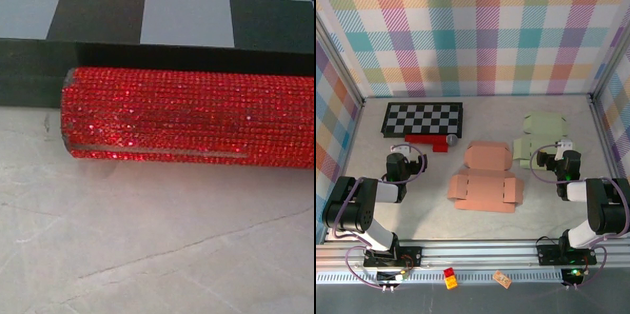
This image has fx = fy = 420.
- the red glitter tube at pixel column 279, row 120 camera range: 15.6 cm.
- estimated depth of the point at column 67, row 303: 14.6 cm.
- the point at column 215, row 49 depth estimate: 17.5 cm.
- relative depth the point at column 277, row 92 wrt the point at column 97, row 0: -3.7 cm.
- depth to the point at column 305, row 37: 18.1 cm.
